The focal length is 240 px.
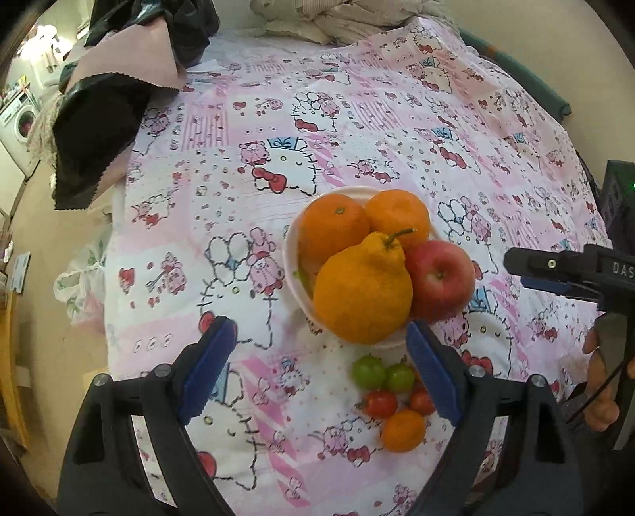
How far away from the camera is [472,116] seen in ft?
1.649

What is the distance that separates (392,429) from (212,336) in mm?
181

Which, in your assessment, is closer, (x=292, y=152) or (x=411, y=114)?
(x=292, y=152)

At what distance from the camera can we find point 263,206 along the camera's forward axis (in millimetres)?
298

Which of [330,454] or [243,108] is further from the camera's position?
[243,108]

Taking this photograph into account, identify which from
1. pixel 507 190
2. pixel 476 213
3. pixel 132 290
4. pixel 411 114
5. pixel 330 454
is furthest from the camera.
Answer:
pixel 411 114

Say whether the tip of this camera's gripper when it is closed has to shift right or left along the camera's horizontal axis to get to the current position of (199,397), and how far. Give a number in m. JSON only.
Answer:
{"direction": "left", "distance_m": 0.043}

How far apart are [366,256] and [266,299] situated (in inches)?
4.61

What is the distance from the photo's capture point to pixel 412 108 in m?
0.451

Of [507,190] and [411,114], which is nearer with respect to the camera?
[507,190]

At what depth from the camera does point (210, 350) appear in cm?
8.9

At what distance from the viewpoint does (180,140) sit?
1.091 ft

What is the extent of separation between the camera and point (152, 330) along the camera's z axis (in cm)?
21.0

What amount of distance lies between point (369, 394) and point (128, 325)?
0.271m

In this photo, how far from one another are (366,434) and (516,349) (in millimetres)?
236

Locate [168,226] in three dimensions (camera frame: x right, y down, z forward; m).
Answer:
(-0.190, -0.035, 0.266)

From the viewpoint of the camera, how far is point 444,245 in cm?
20.1

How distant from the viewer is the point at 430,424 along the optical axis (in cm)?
19.4

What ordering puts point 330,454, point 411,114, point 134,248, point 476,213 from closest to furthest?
point 330,454 < point 134,248 < point 476,213 < point 411,114

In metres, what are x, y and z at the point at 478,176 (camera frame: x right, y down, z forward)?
(0.297, -0.146, 0.368)

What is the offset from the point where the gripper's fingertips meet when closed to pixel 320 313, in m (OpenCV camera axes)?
(0.001, 0.015, 0.071)

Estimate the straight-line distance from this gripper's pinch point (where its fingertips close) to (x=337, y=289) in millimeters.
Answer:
55

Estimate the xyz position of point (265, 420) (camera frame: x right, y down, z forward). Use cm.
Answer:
(-5.0, 15.4, 18.5)

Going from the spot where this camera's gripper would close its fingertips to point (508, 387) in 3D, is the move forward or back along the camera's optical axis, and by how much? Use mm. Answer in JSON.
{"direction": "back", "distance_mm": 74}

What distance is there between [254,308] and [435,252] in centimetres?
18.0

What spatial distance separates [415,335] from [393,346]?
0.126 m

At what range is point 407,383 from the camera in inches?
7.95
